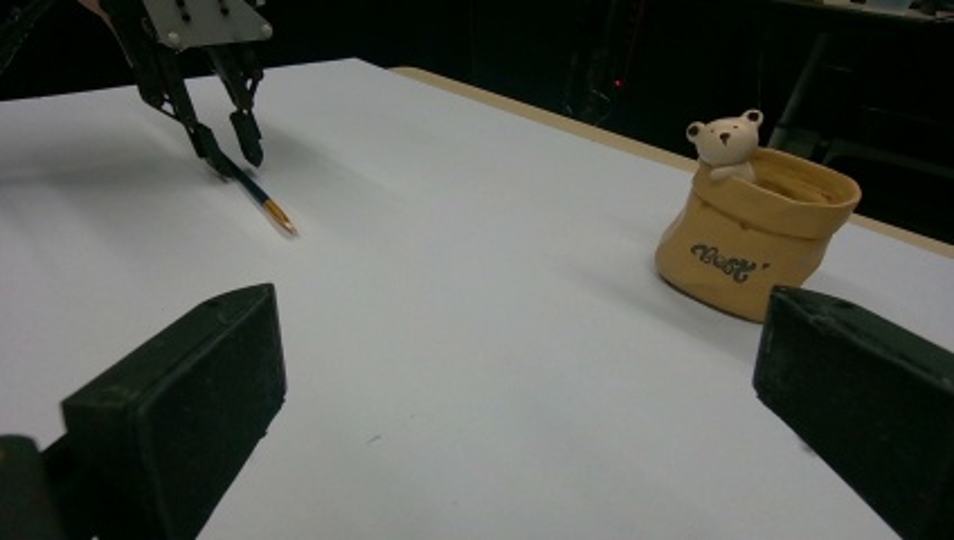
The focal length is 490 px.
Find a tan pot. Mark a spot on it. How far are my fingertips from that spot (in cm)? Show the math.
Where the fingertips would meet: at (514, 306), depth ≈ 11.2 cm
Tan pot: at (743, 244), depth ≈ 25.3 cm
Forward = object depth − fingertip depth = 25.3 − 11.2 = 14.1 cm
Right of the fingertips ≈ 13.1 cm
Down from the fingertips ≈ -2.2 cm
Distance = √(forward² + right² + down²) = √(14.1² + 13.1² + (-2.2)²) = 19.4 cm
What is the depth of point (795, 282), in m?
0.257
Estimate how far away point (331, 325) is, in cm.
24.9
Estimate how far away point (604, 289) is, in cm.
29.2
